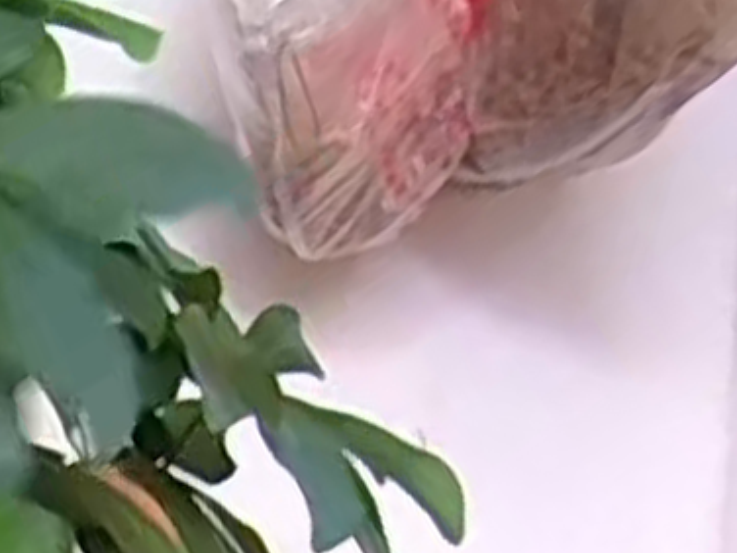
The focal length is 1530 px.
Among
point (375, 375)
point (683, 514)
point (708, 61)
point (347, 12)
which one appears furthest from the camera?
point (683, 514)

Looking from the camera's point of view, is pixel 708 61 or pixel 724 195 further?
pixel 724 195

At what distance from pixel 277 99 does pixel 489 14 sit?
0.184 m

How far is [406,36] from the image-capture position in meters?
0.897

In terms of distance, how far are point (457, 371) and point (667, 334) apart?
34.8cm

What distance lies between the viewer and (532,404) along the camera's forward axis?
3.942 ft

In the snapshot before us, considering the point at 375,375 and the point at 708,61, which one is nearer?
the point at 708,61

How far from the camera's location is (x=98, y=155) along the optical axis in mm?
338

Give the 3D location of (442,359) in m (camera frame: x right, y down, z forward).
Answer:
(0.055, 0.062, 1.158)

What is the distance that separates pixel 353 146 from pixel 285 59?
0.263ft

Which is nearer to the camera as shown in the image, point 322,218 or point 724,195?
point 322,218

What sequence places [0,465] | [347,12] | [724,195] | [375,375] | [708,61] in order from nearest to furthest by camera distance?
[0,465] < [347,12] < [708,61] < [375,375] < [724,195]

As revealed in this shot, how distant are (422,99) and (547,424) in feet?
1.154

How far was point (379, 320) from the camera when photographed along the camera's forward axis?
3.702ft

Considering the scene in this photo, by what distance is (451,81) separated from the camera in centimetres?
97.5

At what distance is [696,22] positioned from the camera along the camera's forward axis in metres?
0.882

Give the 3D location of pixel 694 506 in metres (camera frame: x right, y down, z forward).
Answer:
(0.259, 0.183, 1.255)

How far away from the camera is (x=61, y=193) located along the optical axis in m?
0.335

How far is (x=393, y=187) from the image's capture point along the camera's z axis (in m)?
0.966

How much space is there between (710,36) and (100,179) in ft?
2.027

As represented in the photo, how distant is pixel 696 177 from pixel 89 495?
1118 mm

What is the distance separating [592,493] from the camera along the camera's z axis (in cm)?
123.5

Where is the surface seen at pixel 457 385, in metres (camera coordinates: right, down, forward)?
(0.067, 0.082, 1.171)
